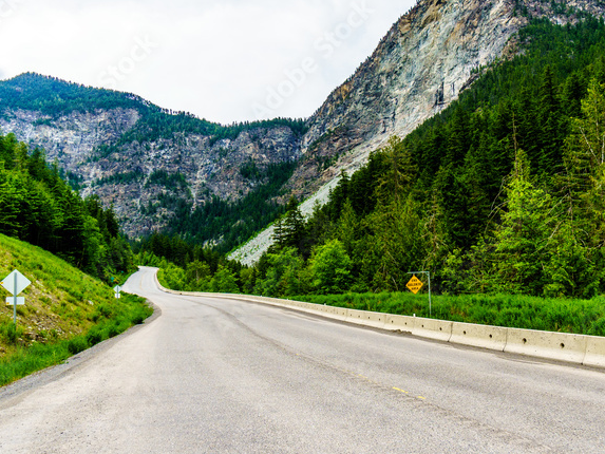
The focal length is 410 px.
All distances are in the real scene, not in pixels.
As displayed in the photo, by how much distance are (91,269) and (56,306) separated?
168 feet

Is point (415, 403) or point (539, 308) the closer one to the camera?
point (415, 403)

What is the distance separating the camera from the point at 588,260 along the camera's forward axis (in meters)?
19.1

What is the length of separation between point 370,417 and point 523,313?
359 inches

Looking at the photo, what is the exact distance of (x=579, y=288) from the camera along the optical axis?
19.3 metres

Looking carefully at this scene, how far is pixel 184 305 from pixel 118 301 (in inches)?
402

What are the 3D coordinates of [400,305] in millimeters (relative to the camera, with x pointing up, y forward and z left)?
(-4240, 21596, -5458)

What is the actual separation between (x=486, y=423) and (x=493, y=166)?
40.4 metres

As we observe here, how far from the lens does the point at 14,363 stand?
11950mm

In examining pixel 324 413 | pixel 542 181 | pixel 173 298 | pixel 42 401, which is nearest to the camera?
pixel 324 413

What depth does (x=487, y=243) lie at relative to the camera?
33599mm

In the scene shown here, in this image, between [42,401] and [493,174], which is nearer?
[42,401]

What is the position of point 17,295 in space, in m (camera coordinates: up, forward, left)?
(-2.10, 14.66, 8.61)

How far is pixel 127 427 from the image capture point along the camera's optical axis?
20.0ft

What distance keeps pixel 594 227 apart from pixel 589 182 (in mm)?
9353

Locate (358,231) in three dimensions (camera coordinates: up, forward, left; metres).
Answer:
(-0.59, 52.47, -7.68)

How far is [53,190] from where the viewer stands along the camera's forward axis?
66717mm

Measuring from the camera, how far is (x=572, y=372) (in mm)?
7628

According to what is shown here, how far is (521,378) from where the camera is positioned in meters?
7.23

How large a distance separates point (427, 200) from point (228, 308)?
80.0 feet

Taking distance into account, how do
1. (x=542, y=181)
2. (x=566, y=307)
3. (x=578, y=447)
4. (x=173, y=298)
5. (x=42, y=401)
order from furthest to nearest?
(x=173, y=298)
(x=542, y=181)
(x=566, y=307)
(x=42, y=401)
(x=578, y=447)

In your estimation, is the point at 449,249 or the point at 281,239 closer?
the point at 449,249

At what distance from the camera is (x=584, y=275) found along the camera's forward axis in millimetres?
19038
